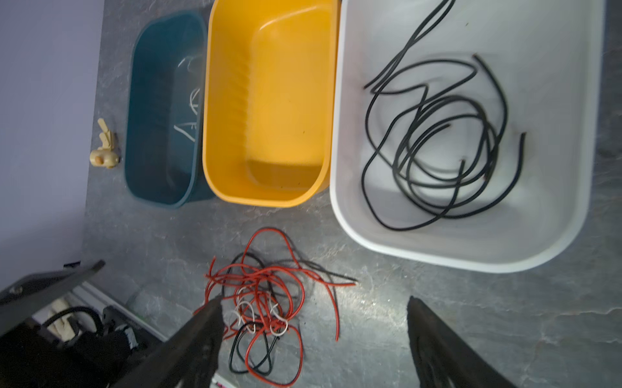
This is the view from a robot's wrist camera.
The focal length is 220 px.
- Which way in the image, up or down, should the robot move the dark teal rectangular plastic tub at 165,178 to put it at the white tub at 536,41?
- up
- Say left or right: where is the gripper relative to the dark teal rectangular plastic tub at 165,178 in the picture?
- right
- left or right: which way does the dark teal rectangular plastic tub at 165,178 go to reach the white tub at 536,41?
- right
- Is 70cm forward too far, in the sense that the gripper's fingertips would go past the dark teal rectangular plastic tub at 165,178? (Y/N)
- Y
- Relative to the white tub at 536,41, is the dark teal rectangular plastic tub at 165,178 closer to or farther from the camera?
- farther
